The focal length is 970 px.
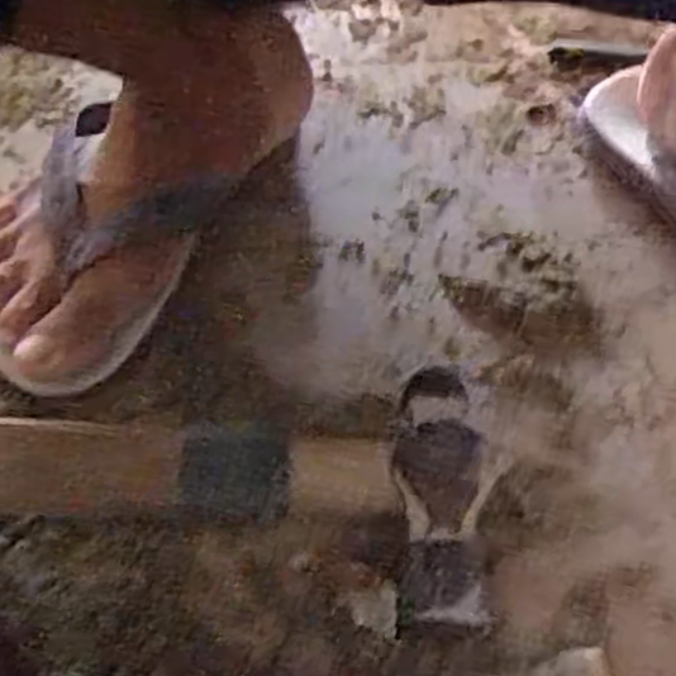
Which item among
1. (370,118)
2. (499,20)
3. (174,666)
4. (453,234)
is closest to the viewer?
(174,666)

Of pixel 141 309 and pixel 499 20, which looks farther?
pixel 499 20

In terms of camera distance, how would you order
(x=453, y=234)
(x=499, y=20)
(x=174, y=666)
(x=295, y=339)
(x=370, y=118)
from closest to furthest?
(x=174, y=666), (x=295, y=339), (x=453, y=234), (x=370, y=118), (x=499, y=20)

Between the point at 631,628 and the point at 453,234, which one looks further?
the point at 453,234

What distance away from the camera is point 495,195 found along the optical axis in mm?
531

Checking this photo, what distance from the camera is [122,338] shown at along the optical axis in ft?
1.453

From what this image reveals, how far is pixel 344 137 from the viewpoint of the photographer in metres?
0.551

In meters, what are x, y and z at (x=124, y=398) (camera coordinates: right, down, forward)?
(-0.096, 0.027, 0.431)

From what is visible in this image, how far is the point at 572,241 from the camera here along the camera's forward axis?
510mm

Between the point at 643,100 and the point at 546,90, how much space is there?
63 millimetres

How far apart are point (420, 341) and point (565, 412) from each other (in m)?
0.074

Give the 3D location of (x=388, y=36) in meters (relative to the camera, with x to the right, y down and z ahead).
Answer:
(0.030, -0.186, 0.617)

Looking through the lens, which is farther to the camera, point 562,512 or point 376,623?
point 562,512

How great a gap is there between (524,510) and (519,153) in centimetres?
22.2

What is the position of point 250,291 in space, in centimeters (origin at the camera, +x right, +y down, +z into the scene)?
(-4.2, -2.2, 46.9)

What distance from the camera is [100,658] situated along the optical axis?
0.355 metres

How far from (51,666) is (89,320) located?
0.515ft

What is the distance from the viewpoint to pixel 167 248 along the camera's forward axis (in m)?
0.463

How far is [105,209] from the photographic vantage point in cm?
45.2

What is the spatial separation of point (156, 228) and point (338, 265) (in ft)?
0.304

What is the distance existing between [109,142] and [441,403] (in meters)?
0.202

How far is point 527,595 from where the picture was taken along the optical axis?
389mm

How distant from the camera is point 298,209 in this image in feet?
1.674
